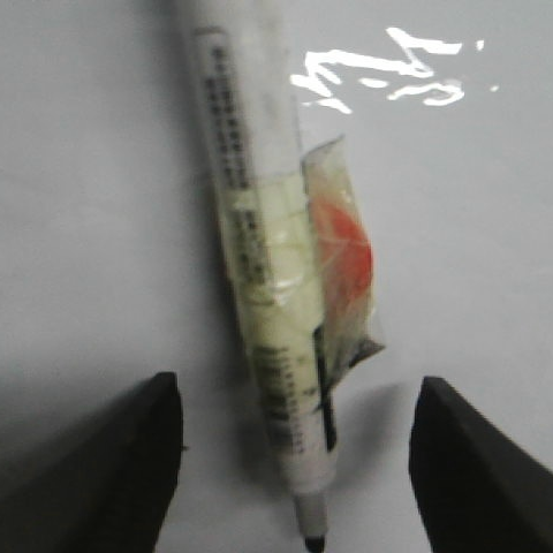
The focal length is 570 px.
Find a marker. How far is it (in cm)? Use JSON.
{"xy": [236, 46], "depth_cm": 8.1}
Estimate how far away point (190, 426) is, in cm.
12.8
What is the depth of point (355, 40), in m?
0.103
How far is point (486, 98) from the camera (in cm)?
11.1
